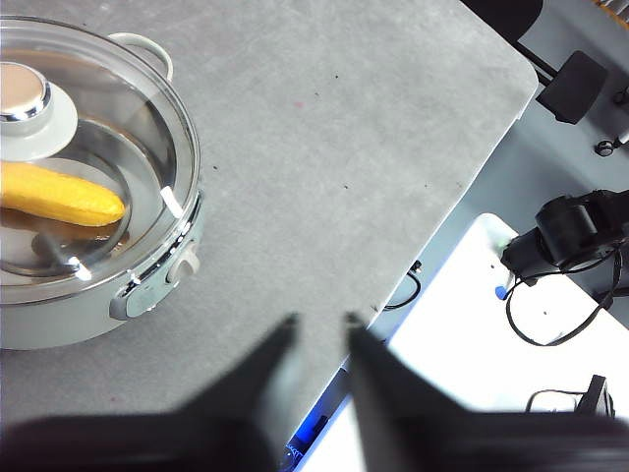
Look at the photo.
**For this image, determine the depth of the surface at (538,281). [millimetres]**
604

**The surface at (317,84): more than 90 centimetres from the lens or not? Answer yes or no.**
no

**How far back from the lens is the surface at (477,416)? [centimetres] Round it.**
6

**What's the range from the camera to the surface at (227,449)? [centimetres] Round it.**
6

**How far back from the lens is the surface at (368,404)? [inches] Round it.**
4

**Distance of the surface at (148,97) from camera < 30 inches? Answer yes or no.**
yes

